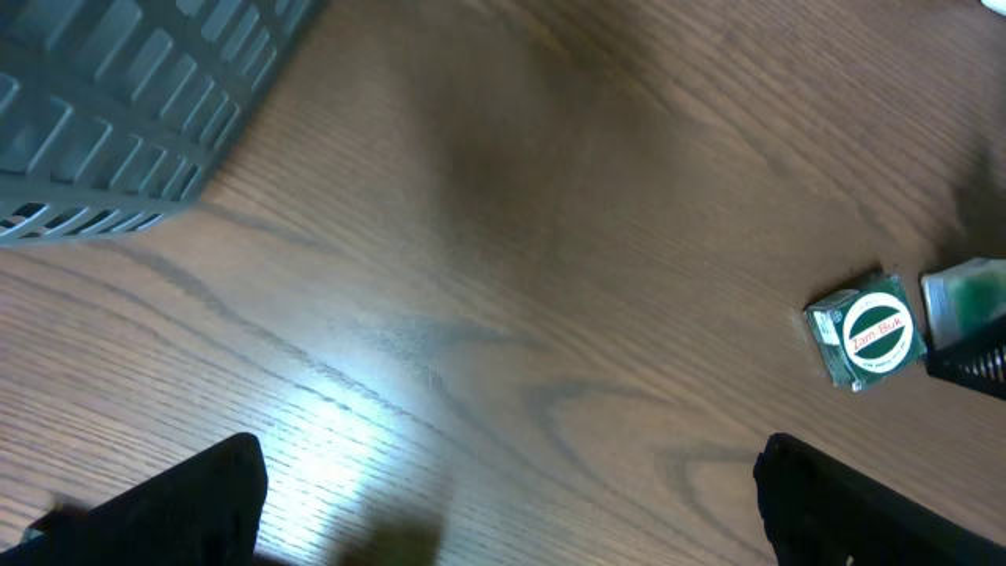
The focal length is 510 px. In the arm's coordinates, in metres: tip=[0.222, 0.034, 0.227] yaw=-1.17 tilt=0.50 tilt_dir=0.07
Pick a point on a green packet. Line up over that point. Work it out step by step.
Green packet: pixel (860, 321)
Where the gripper would land: (440, 339)
Gap right in the picture ≈ 0.286 m
Gap up in the picture ≈ 0.014 m
Picture right, in the arm's axes = (cos(yaw), sin(yaw)) = (cos(-1.17), sin(-1.17)) = (0.390, -0.921)
Picture up, in the arm's axes = (-sin(yaw), cos(yaw)) = (0.921, 0.390)
Move = gap right · picture right + gap up · picture up = 0.286 · (0.390, -0.921) + 0.014 · (0.921, 0.390) = (0.124, -0.258) m
New position = tip + move = (0.222, 0.034) + (0.124, -0.258) = (0.346, -0.224) m
Length of the move = √(0.124² + (-0.258)²) = 0.286 m
Lined up to begin with (within 0.02 m)? 0.286 ≥ 0.02, so no
